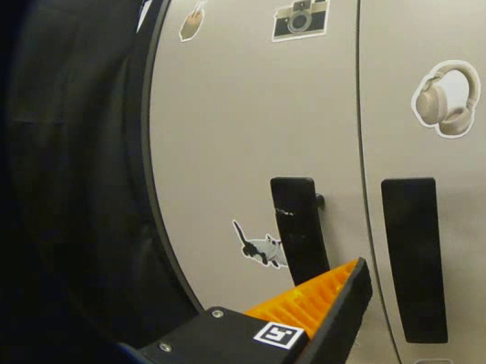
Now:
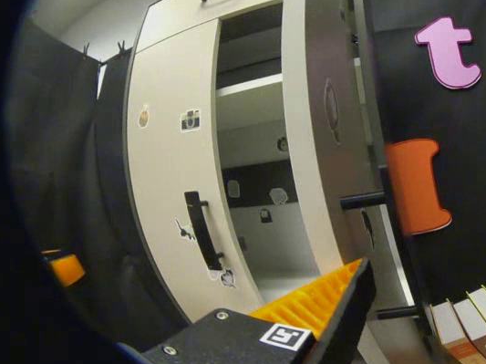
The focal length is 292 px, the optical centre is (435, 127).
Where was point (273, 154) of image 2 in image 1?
hidden
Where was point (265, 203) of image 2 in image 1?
hidden
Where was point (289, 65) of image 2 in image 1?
moved
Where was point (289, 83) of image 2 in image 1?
moved
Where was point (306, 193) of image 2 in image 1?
moved
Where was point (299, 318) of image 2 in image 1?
on the gripper
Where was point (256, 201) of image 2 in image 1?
hidden
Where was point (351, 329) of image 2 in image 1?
on the gripper
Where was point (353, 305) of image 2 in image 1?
on the gripper
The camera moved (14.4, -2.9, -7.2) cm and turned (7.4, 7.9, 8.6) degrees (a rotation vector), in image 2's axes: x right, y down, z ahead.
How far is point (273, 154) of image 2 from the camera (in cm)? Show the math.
In image 1: hidden, so can't triangulate
Depth by eye ≈ 70.9 cm
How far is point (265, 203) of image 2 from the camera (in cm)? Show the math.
In image 1: hidden, so can't triangulate
Depth by eye ≈ 68.2 cm
